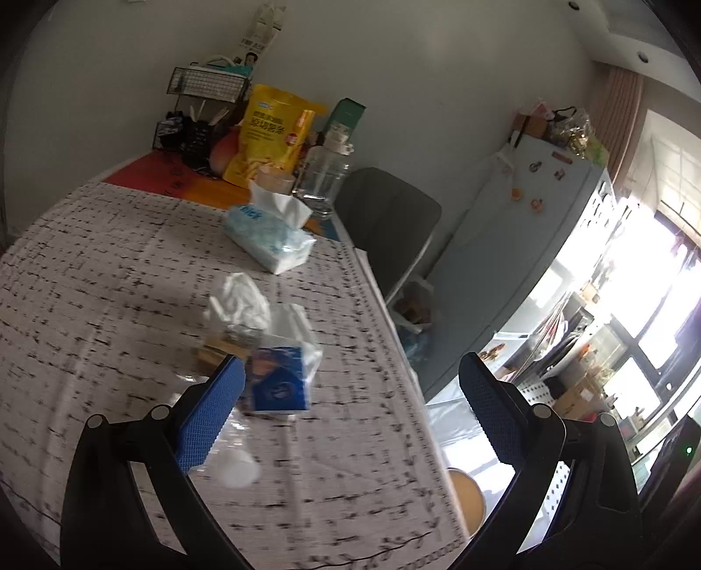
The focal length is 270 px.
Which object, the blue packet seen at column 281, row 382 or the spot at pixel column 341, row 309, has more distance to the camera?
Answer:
the spot at pixel column 341, row 309
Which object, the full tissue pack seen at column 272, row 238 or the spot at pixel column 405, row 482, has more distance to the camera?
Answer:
the full tissue pack seen at column 272, row 238
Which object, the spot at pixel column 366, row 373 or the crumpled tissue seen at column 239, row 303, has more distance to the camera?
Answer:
the spot at pixel column 366, row 373
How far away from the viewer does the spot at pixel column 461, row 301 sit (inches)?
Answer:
about 47.7 inches
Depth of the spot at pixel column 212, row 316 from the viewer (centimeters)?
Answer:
about 26.1 centimeters
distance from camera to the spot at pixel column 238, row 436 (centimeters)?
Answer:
about 20.1 centimeters
